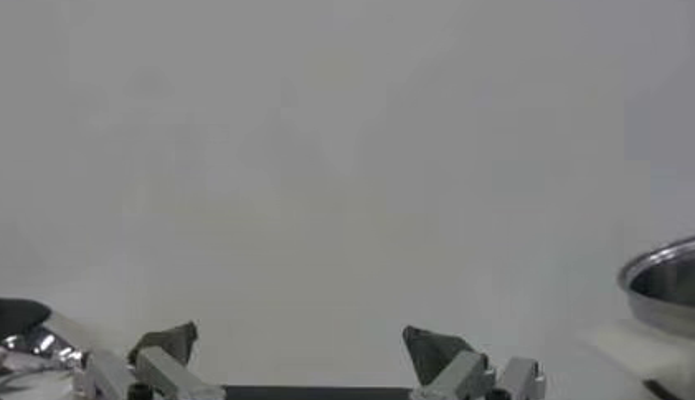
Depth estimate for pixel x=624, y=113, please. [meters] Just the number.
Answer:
0.682
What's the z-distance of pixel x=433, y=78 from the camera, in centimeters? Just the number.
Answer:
68.1
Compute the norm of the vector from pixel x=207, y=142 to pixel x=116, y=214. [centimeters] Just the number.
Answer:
15.4
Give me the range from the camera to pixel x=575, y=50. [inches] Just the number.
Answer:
26.8
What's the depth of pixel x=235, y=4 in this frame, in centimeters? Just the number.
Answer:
67.8
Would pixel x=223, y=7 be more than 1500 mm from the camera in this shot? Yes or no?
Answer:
no
